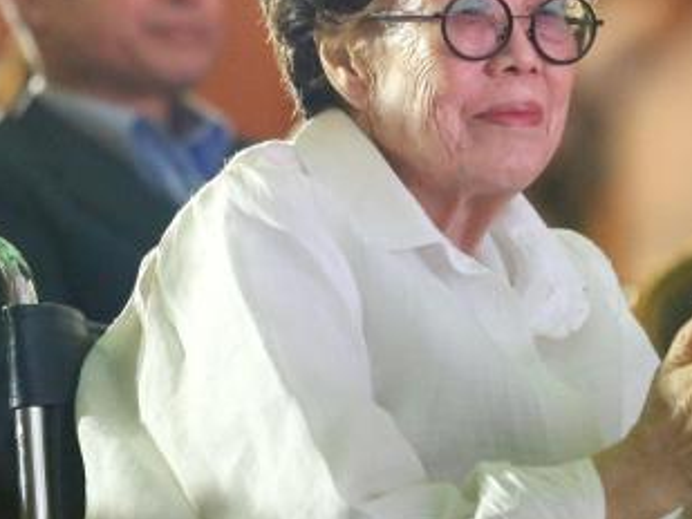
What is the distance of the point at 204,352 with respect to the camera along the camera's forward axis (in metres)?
4.12

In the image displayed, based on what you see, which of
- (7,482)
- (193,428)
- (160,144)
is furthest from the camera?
(160,144)

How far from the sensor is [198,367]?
4135 millimetres

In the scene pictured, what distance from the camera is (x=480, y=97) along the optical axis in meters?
4.28

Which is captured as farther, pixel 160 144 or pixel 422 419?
pixel 160 144

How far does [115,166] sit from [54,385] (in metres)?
1.69

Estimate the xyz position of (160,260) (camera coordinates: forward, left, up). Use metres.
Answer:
(4.33, 0.14, 0.00)

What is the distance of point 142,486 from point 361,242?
0.24m

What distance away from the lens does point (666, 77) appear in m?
11.9

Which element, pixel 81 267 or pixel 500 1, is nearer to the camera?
pixel 500 1

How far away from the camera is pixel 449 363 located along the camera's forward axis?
14.0 feet

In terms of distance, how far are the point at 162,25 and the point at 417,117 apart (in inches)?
79.7

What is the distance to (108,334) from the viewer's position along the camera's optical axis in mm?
4444

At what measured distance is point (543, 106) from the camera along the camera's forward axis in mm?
4314

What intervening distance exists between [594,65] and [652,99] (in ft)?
0.65

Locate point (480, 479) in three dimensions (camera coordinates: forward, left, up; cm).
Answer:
(405, -9, -15)

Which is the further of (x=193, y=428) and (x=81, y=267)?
(x=81, y=267)

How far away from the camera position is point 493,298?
4.39 m

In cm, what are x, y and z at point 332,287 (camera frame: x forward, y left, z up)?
(417, 1, -2)

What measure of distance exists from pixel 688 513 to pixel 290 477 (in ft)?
1.46

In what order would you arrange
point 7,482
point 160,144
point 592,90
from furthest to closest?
point 592,90
point 160,144
point 7,482

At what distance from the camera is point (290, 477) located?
4.01 metres

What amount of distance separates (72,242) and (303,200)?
63.2 inches
